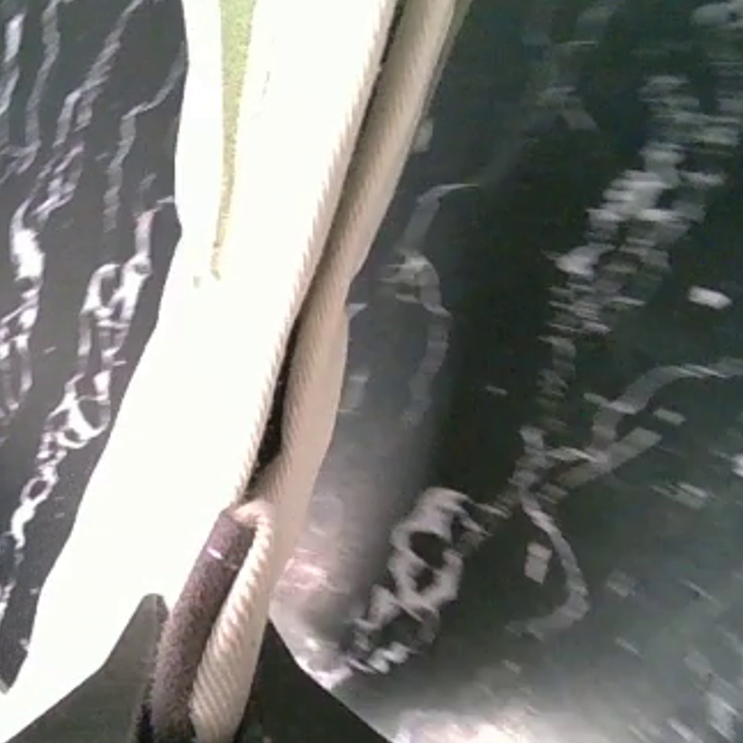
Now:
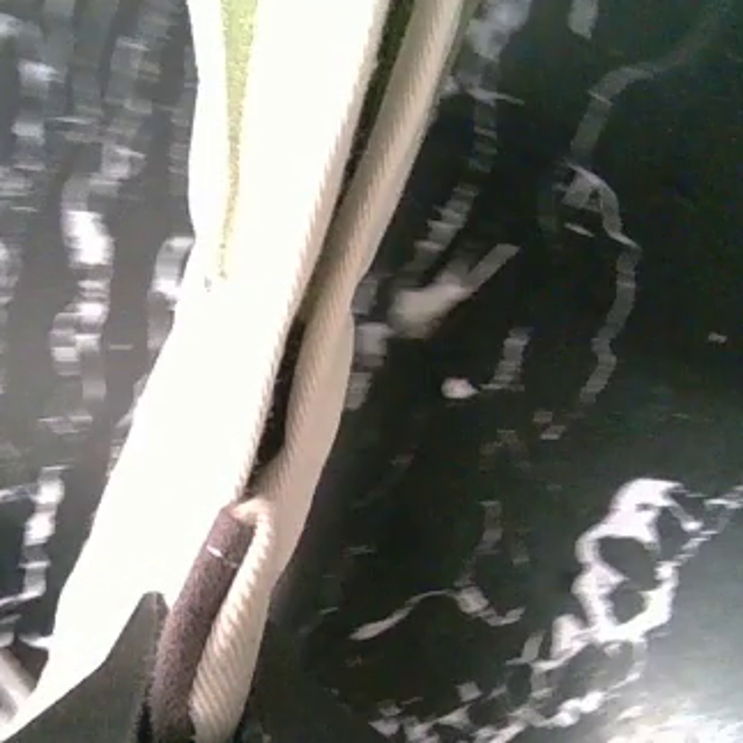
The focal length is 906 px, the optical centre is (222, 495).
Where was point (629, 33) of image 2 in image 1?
[454, 152]
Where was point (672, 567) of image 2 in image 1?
[463, 553]
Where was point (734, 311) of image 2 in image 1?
[514, 369]
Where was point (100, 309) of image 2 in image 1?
[33, 316]
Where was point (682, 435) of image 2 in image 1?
[474, 457]
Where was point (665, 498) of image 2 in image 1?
[461, 502]
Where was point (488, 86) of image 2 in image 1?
hidden
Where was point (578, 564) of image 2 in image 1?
[399, 548]
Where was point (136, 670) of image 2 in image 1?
on the gripper
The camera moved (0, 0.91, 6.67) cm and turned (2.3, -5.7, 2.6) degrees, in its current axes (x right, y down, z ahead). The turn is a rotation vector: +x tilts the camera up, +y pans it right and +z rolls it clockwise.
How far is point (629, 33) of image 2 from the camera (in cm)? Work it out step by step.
Match in image 1: (454, 152)
Lens distortion: small
With the camera's turn undone = (454, 152) rotated by (-2.3, 5.7, -2.6) degrees = (533, 171)
Disparity in y = 171 - 33 = 138 px
Pixels from centre = 171 - 495 = -324 px
Depth = (focal length × move down - pixels from centre × move ahead) / disparity = (906 × 0.91 - (-324) × 6.67) / 138 = (824.46 - (-2161.08)) / 138 = 2985.54 / 138 = 21.6 cm
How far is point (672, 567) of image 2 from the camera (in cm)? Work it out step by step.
Match in image 1: (463, 553)
Lens distortion: small
With the camera's turn undone = (463, 553) rotated by (-2.3, 5.7, -2.6) degrees = (567, 579)
Disparity in x = 567 - 672 = -105 px
Pixels from centre = 567 - 222 = 345 px
Depth = (focal length × move right - pixels from centre × move ahead) / disparity = (906 × 0 - 345 × 6.67) / (-105) = (0 - 2301.15) / (-105) = -2301.15 / (-105) = 21.9 cm
